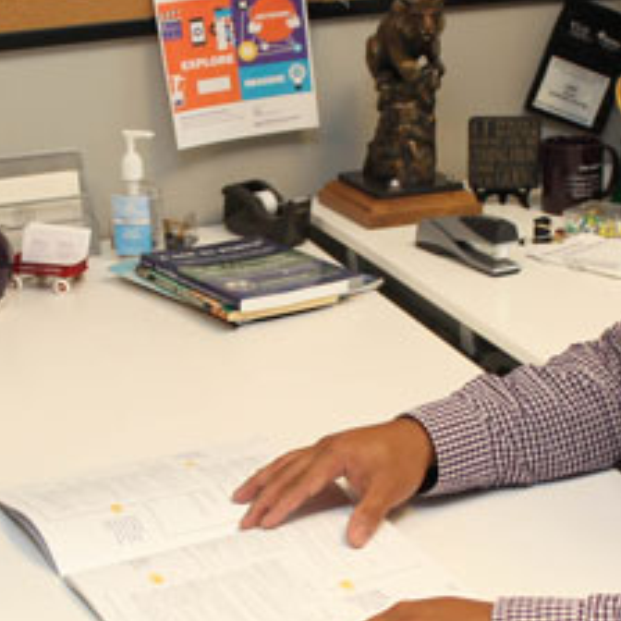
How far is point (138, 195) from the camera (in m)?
2.06
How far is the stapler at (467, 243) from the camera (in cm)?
195.0
